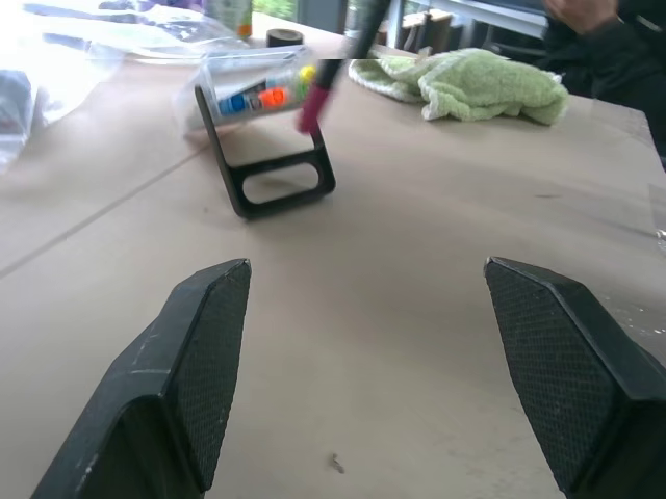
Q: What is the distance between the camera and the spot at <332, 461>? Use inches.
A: 6 inches
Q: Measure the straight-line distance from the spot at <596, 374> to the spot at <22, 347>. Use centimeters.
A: 22 centimeters
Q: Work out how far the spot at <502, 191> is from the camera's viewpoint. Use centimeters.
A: 33 centimeters
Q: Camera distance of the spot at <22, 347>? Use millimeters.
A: 185 millimeters
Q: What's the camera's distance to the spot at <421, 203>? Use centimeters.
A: 30 centimeters
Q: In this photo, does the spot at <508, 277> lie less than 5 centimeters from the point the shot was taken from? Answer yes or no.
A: no
